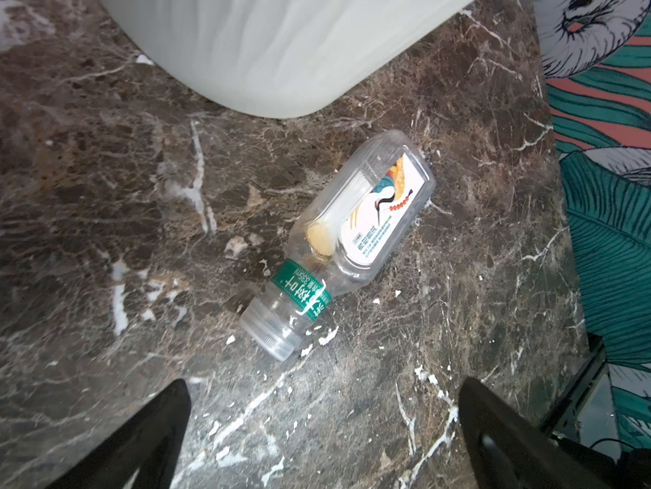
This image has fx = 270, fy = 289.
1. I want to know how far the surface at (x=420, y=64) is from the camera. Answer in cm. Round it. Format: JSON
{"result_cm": 31}
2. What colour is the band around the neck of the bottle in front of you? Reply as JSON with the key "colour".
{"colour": "green"}
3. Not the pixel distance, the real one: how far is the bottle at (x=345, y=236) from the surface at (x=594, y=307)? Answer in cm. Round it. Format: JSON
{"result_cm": 68}
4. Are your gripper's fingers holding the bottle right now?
No, they aren't holding it.
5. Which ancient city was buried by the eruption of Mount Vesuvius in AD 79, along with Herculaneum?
Pompeii was buried along with Herculaneum in that eruption.
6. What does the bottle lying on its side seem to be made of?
Clear plastic
